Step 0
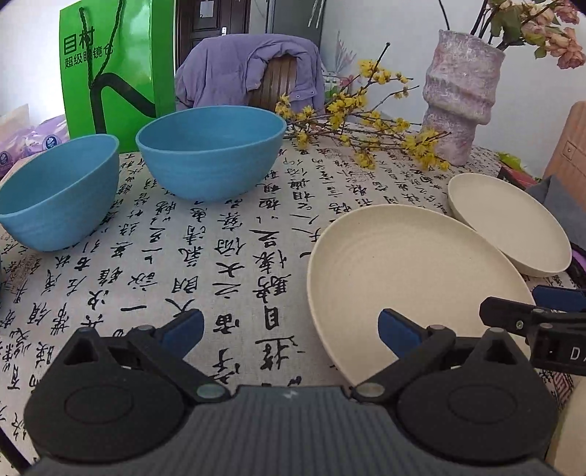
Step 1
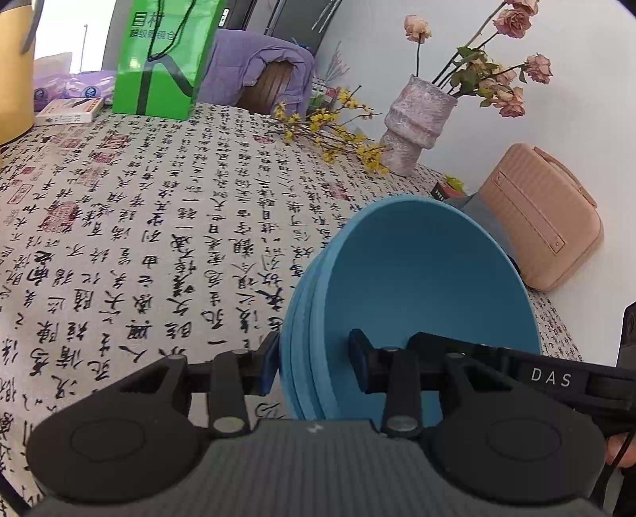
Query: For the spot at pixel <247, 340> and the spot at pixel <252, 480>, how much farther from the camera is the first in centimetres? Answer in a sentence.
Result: I'd say 19.1 cm.
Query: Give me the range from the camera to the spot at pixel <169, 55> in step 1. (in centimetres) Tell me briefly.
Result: About 38.9 cm from the camera.
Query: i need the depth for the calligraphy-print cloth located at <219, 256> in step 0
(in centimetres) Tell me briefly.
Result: Approximately 20.8 cm.
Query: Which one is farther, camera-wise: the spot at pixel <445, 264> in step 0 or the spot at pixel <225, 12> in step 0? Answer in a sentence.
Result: My answer is the spot at pixel <225, 12> in step 0.
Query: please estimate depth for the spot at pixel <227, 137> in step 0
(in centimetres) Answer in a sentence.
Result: The camera is 29.9 cm from the spot at pixel <227, 137> in step 0.
